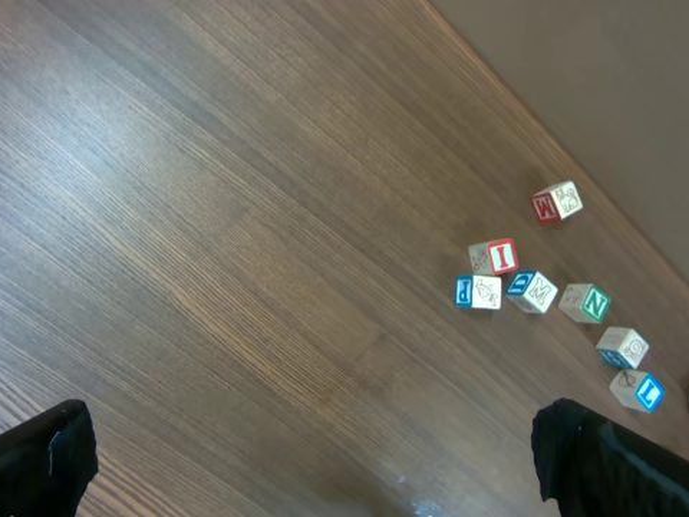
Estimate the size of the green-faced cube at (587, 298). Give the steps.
Actual span ≈ 4.2 cm
Edge pixels: (576, 321), (594, 285)
Span in pixels = √((594 − 576)² + (321 − 285)²) = 40 px
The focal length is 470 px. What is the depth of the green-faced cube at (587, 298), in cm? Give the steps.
Depth = focal length × actual span ÷ span in pixels = 470 × 4.2 ÷ 40 = 49.4 cm
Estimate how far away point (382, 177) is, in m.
0.445
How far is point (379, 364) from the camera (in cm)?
43.0
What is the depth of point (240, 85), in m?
0.415
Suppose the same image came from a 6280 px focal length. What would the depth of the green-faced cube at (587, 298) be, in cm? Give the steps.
Depth = focal length × actual span ÷ span in pixels = 6280 × 4.2 ÷ 40 = 659.4 cm
